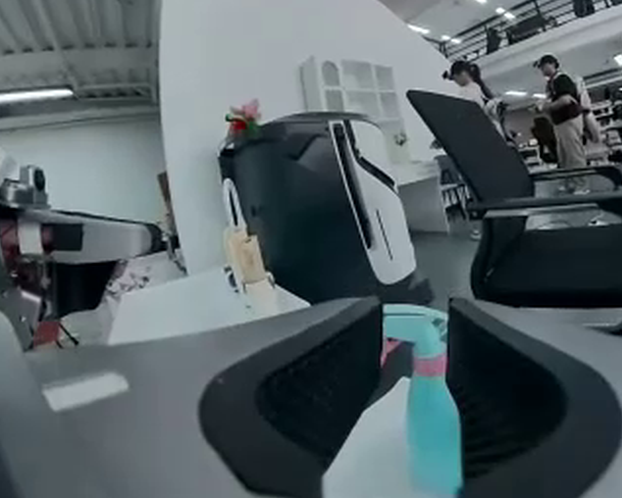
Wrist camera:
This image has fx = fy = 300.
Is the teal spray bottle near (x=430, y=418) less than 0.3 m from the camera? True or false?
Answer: True
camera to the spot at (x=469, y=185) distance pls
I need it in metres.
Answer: Roughly 0.59 m
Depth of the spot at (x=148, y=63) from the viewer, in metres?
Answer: Roughly 2.98 m
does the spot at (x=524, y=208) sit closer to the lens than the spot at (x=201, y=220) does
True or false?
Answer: True
